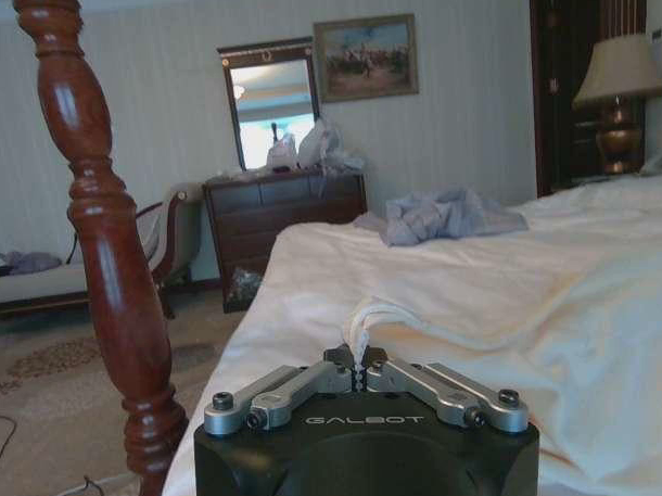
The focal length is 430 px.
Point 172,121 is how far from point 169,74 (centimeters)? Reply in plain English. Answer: Just about 35 cm.
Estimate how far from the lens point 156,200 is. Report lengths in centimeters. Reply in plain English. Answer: Looks like 348 cm.
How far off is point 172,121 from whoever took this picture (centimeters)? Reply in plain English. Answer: It's 340 cm away.
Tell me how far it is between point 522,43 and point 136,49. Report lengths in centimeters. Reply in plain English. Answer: Somewhere around 307 cm.
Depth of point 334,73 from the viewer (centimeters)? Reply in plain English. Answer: It's roughly 342 cm from the lens.
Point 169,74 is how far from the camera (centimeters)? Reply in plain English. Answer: Estimated at 334 cm.
